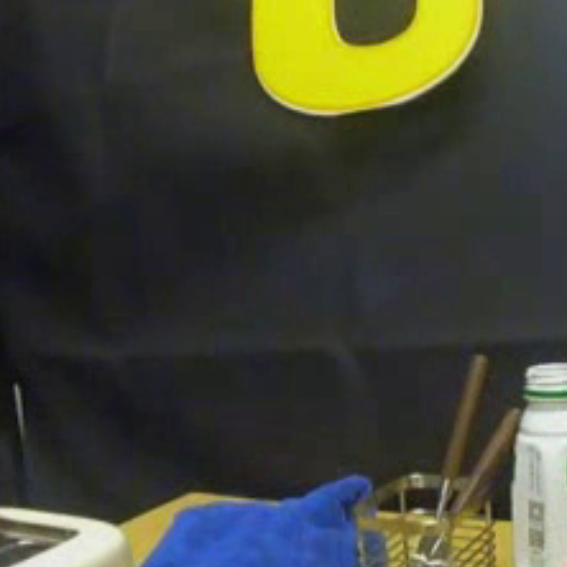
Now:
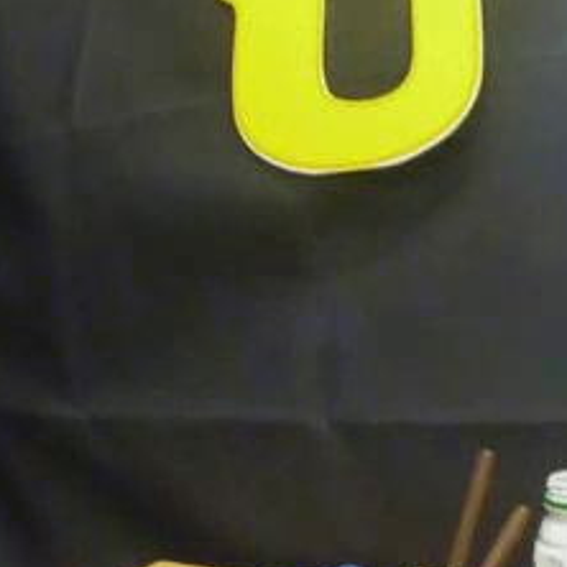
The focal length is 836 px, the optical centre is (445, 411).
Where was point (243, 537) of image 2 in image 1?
[271, 467]
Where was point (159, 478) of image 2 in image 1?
[193, 414]
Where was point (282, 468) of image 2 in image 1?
[306, 398]
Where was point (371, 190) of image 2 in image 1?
[383, 128]
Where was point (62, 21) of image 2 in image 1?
out of view
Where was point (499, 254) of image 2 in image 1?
[504, 183]
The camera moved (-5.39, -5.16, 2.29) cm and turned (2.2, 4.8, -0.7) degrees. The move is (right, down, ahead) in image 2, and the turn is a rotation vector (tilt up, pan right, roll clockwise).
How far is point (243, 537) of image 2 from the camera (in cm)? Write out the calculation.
In image 1: (271, 467)
Lens distortion: too large to triangulate
Estimated depth ≈ 85.7 cm
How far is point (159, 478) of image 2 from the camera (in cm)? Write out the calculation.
In image 1: (193, 414)
Lens distortion: too large to triangulate
Estimated depth ≈ 88.1 cm
